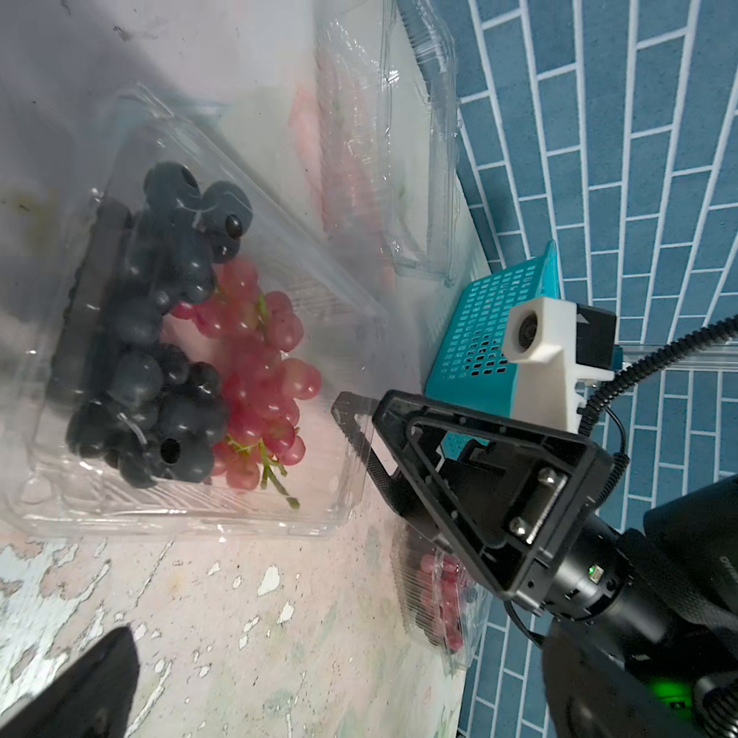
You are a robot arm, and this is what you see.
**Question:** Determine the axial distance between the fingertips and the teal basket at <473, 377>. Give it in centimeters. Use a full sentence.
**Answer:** Ignoring sideways offset, the teal basket at <473, 377> is ahead of the fingertips along the gripper's axis by 32.8 cm.

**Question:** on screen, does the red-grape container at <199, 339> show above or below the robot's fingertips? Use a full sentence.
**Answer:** The red-grape container at <199, 339> appears above the robot's fingertips in the shot.

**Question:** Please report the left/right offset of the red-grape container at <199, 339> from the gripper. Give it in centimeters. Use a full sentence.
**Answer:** The side-to-side move that centers the gripper on the red-grape container at <199, 339> is 6.3 cm left.

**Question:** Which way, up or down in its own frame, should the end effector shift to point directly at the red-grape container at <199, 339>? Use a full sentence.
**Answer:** In gripper coordinates, the vertical direction toward the red-grape container at <199, 339> is up.

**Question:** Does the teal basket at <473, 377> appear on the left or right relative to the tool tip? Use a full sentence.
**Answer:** To grasp the teal basket at <473, 377>, the jaws have to slide right.

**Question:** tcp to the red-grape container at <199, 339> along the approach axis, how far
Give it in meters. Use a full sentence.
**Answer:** To be level with the red-grape container at <199, 339>, the gripper must still advance 0.111 m.

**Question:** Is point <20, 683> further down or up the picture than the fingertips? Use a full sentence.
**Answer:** In the picture, point <20, 683> appears further down.

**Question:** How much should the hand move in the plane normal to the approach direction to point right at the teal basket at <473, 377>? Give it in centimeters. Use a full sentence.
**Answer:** Aligning the claw with the teal basket at <473, 377> in the end effector's frame takes 13.9 cm right and 9.4 cm down.

